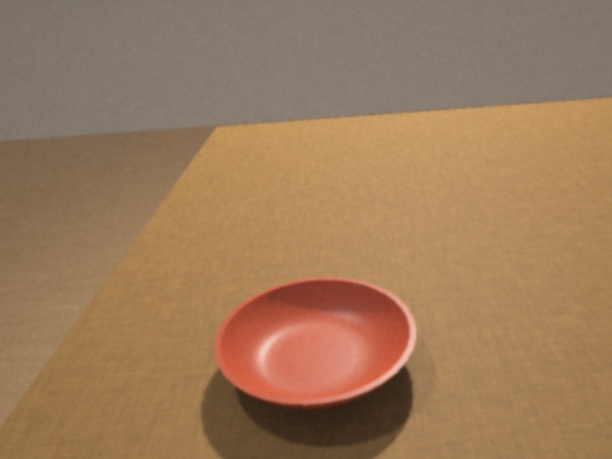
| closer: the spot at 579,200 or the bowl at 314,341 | bowl at 314,341 |
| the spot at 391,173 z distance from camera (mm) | 520 |
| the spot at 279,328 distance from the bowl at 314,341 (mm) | 24 |
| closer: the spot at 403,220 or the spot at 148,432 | spot at 148,432 |
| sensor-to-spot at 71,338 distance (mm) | 311 |
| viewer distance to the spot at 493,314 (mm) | 290 |
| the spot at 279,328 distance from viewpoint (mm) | 290 |
